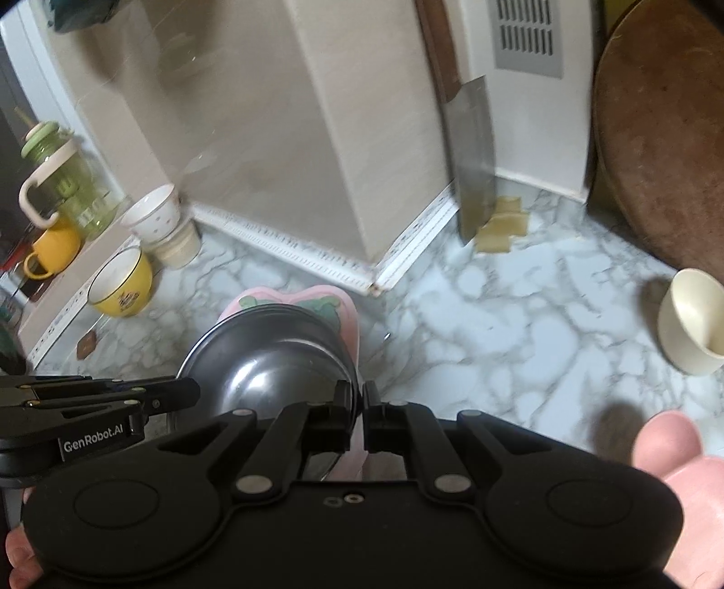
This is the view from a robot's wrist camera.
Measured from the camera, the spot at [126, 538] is 3.4 cm away.
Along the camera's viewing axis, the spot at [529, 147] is 34.0 cm out.
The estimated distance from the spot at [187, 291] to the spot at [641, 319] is 62.4 cm.
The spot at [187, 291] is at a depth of 48.7 cm.
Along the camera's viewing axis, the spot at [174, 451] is 6.9 cm out.
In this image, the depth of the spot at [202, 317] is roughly 44.0 cm.
